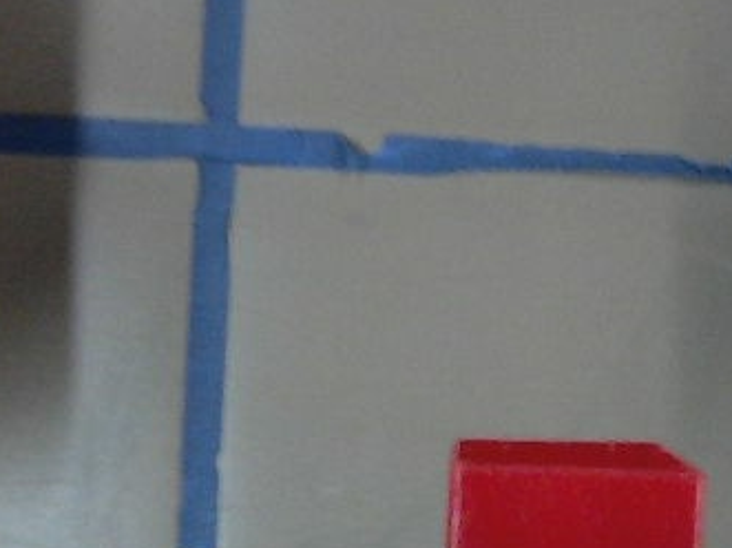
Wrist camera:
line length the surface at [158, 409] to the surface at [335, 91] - 92 mm
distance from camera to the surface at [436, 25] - 262 mm
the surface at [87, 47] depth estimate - 268 mm
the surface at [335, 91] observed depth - 264 mm
